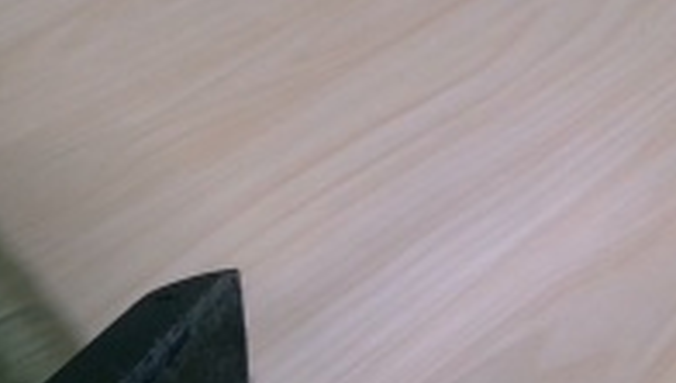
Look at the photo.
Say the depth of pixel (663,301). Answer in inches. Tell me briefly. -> The depth of pixel (663,301) is 10.3 inches.
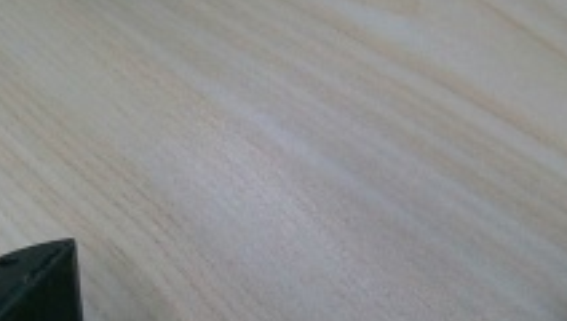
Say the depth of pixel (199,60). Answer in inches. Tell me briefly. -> The depth of pixel (199,60) is 5.2 inches.
